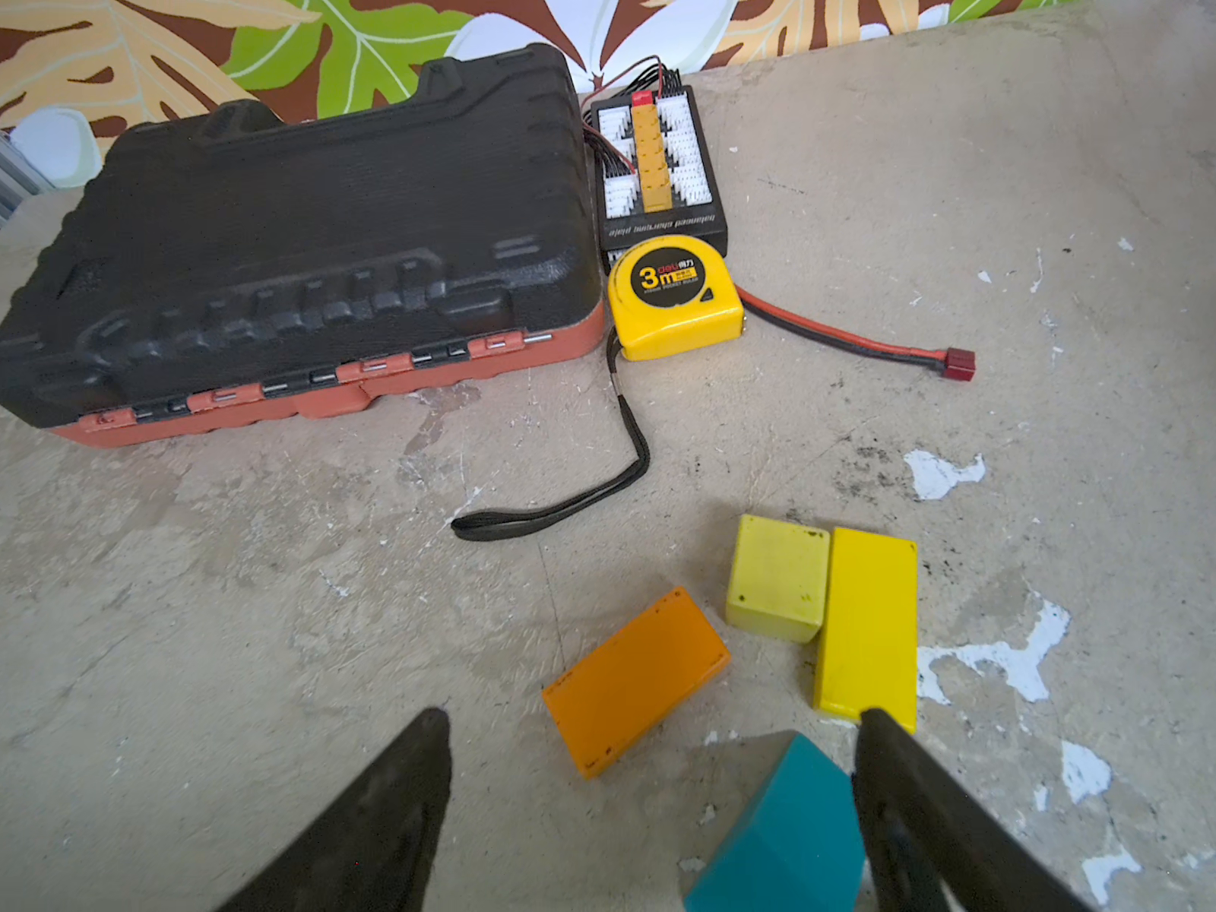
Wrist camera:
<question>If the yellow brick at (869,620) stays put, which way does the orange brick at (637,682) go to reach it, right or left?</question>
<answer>right</answer>
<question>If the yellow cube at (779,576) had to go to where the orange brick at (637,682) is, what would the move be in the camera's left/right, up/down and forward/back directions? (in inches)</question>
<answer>1.8in to the left, 1.3in down, 0.1in forward</answer>
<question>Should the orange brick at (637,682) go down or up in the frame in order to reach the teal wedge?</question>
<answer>down</answer>
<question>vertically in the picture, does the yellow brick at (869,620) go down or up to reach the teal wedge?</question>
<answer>down</answer>
